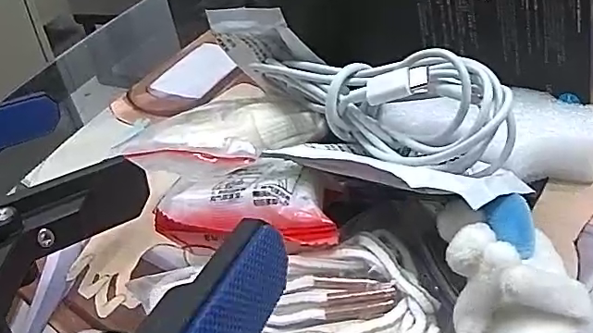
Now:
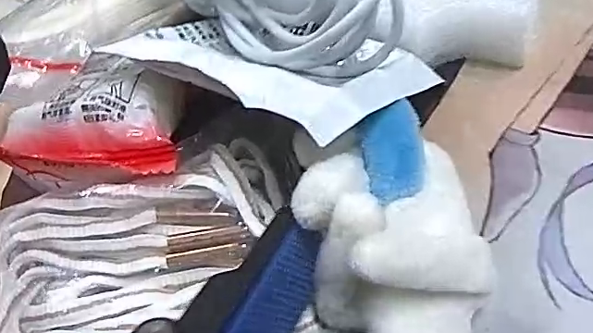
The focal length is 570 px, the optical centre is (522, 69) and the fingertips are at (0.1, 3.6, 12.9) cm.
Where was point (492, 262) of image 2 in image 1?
[591, 302]
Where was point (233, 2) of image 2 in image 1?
[374, 127]
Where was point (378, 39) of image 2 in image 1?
[486, 161]
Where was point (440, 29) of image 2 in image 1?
[531, 154]
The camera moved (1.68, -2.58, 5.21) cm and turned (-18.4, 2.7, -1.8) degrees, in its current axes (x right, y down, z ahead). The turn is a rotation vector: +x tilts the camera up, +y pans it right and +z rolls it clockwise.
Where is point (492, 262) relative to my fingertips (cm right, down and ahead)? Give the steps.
Match in image 1: (591, 302)
Lens distortion: too large to triangulate
Depth ≈ 13.1 cm
Right of the camera ≈ -0.7 cm
Down from the camera ≈ 4.6 cm
From the fingertips = (right, down, depth) − fingertips = (-0.7, 4.6, 13.1) − (0.1, 3.6, 12.9) = (-0.8, 1.0, 0.2) cm
Is that point where the fingertips would close? yes
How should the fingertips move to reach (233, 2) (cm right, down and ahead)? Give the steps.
Match in image 1: (374, 127)
Lens distortion: too large to triangulate
Depth ≈ 13.7 cm
Right of the camera ≈ -7.7 cm
Down from the camera ≈ -1.8 cm
From the fingertips = (right, down, depth) − fingertips = (-7.7, -1.8, 13.7) − (0.1, 3.6, 12.9) = (-7.8, -5.4, 0.8) cm
Is that point where the fingertips would close? no
